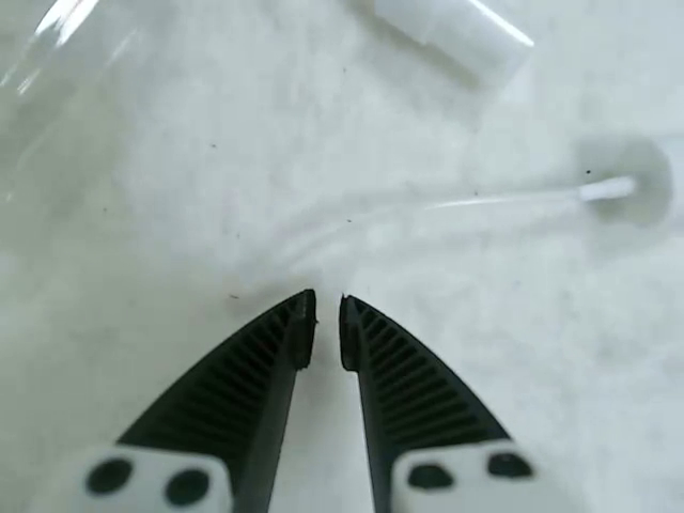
Operator: How far does the spot at pixel 659,394 lie from the point of view of this shot? Answer in cm. Tell me briefly.
Robot: 13.9 centimeters, roughly.
Operator: Checking: how far is the spot at pixel 482,110 from my camera right now? Answer in cm. Tell me briefly.
Robot: Roughly 14.7 centimeters.
Operator: Quick one: depth of the spot at pixel 226,166? Answer in cm. Tell me briefly.
Robot: The camera is 15.0 centimeters from the spot at pixel 226,166.
Operator: please estimate depth for the spot at pixel 169,273
Answer in cm. Tell me briefly.
Robot: Roughly 14.9 centimeters.
